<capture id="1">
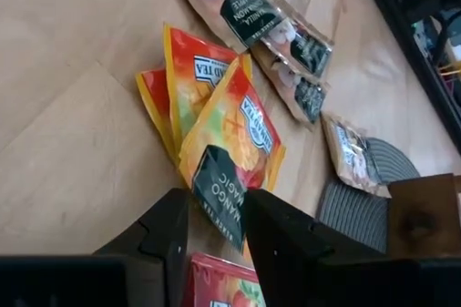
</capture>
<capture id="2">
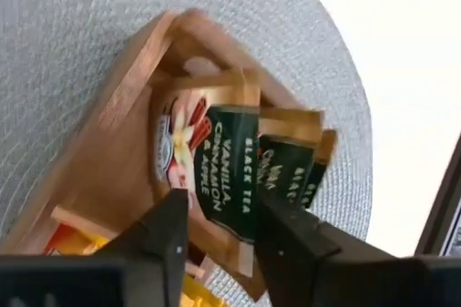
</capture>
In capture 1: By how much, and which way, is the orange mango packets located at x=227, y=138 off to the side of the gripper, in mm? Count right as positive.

+5

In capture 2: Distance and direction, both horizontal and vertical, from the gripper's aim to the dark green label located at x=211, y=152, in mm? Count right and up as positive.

[-3, +18]

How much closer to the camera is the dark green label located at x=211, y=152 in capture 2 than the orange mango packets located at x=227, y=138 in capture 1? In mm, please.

22

